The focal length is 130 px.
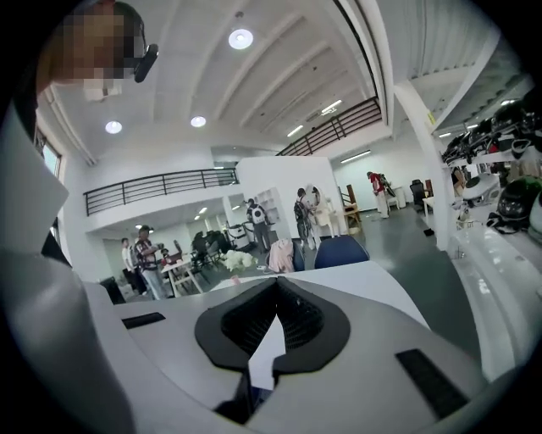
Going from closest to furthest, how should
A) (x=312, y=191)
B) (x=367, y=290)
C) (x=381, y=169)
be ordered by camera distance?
(x=367, y=290), (x=312, y=191), (x=381, y=169)

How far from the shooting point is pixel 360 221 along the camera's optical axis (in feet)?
12.445

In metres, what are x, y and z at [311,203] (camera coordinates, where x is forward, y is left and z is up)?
(3.095, -0.864, 0.304)

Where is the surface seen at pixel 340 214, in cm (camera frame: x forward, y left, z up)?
(280.6, -150.8, 4.9)

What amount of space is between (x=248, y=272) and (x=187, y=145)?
539.7cm

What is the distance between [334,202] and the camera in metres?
2.898

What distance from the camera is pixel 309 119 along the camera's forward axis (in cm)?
617.1

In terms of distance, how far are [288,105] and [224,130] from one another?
331.9 cm

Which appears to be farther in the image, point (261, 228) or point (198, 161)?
point (198, 161)

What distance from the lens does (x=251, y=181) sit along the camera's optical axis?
478.5 cm

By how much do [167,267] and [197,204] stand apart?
10.332 feet

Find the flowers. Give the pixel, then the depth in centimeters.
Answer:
(233, 260), 65.3 centimeters

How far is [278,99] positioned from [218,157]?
13.055 ft

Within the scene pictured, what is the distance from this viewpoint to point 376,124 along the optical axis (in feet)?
8.853

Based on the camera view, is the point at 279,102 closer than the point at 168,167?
No

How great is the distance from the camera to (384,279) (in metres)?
0.475

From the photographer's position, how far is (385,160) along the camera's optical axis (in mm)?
3466

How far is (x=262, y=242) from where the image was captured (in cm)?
376.7
